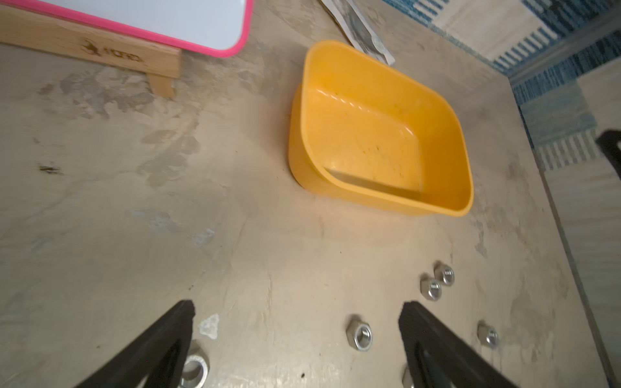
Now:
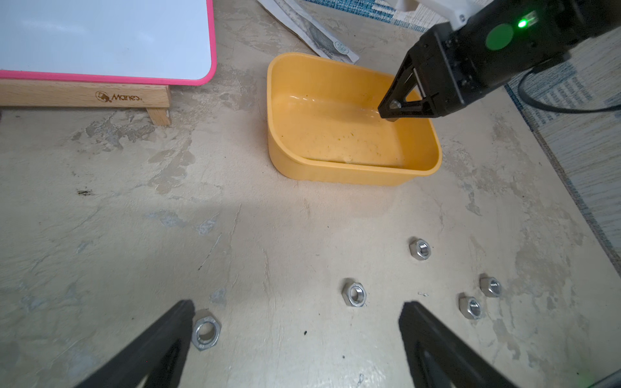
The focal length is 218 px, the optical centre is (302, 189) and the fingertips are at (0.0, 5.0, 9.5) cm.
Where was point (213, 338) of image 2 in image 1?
[198, 379]
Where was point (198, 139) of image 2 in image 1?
[206, 123]
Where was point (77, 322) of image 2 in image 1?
[21, 347]
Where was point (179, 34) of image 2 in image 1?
out of view
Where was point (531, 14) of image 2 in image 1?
out of view
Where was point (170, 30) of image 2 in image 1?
out of view
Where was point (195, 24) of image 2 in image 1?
out of view
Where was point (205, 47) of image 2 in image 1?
[235, 11]
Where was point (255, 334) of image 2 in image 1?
[247, 375]
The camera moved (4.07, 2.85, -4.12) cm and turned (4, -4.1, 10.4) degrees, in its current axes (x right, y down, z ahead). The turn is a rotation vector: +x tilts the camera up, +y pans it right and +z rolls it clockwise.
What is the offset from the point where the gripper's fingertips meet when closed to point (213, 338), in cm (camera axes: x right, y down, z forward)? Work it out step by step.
In image 1: (198, 379)
Lens distortion: small
Without the rotation = (198, 379) rotated by (-4, 4.1, -10.4) degrees = (248, 417)
Disparity in y = 417 - 338 = 79 px
Pixels from centre = 417 - 189 = 228 px
Depth = (focal length × move down - pixels from centre × move ahead) / disparity = (218 × 2.85 - 228 × (-4.12)) / 79 = (621.3 - (-939.36)) / 79 = 1560.66 / 79 = 19.8 cm
Right of the camera ≈ -8.0 cm
Down from the camera ≈ 12.8 cm
From the fingertips = (right, down, depth) - fingertips = (-8.0, 12.8, 19.8) - (0.0, 5.0, 9.5) = (-8.0, 7.8, 10.3) cm
Between the fingers? no
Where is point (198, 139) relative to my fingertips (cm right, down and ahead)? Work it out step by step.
In image 1: (206, 123)
Lens distortion: small
Without the rotation = (206, 123) rotated by (-4, 4.1, -10.4) degrees = (217, 157)
Disparity in x = 217 - 198 = 19 px
Pixels from centre = 217 - 302 = -85 px
Depth = (focal length × move right - pixels from centre × move ahead) / disparity = (218 × 4.07 - (-85) × (-4.12)) / 19 = (887.26 - 350.2) / 19 = 537.06 / 19 = 28.3 cm
Right of the camera ≈ -13.5 cm
Down from the camera ≈ -6.1 cm
From the fingertips = (right, down, depth) - fingertips = (-13.5, -6.1, 28.3) - (0.0, 5.0, 9.5) = (-13.5, -11.1, 18.8) cm
Between the fingers? no
